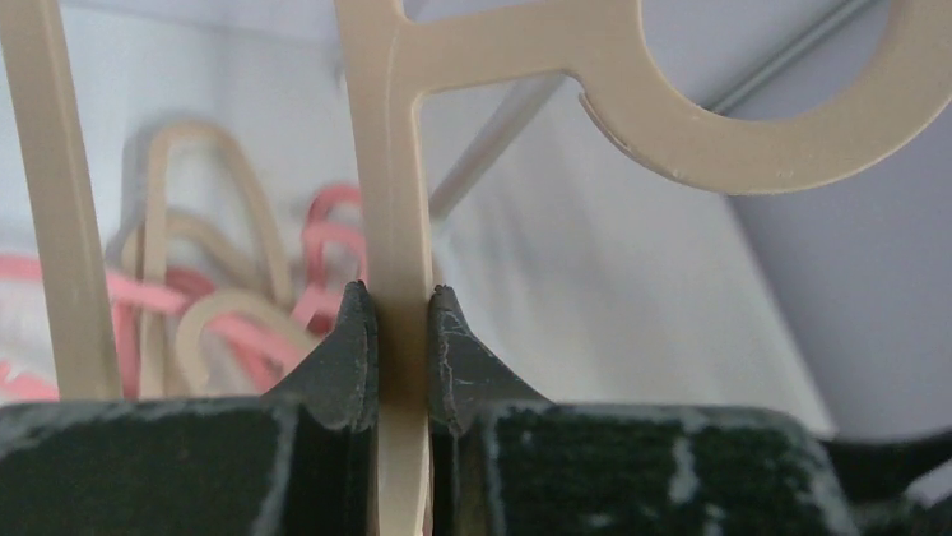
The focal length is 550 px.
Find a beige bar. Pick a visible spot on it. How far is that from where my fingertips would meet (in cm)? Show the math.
Where the fingertips would meet: pixel (408, 297), depth ≈ 14.9 cm
Beige bar: pixel (79, 296), depth ≈ 13.8 cm
Ahead = object depth - fingertip depth = 13.8 - 14.9 = -1.1 cm
Right of the fingertips ≈ -8.3 cm
Down from the fingertips ≈ -0.1 cm
Total distance = √(ahead² + right² + down²) = √((-1.1)² + (-8.3)² + (-0.1)²) = 8.4 cm
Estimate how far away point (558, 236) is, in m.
0.63
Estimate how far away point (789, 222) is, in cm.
74.6
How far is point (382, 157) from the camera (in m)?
0.13
